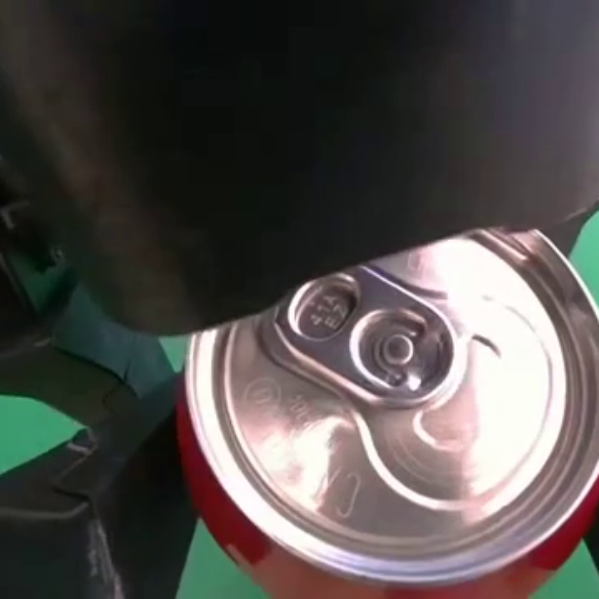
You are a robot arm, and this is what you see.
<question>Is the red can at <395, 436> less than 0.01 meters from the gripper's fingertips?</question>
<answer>Nope.</answer>
